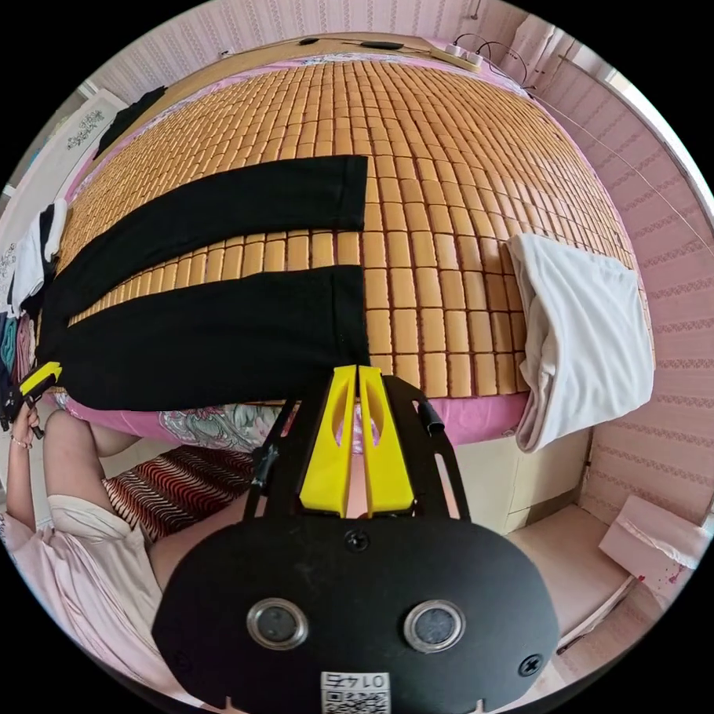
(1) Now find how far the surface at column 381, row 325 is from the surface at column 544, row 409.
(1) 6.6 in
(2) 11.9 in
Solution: 1
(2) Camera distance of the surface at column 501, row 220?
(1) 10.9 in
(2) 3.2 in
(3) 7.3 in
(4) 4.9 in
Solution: 3
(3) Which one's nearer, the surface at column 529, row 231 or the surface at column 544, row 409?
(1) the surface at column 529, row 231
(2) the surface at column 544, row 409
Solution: 2
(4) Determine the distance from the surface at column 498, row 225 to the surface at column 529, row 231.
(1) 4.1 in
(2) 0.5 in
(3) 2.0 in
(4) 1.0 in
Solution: 3
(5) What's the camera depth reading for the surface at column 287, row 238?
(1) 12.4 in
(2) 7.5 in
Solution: 2
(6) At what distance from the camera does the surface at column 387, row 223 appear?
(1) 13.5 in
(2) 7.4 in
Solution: 2
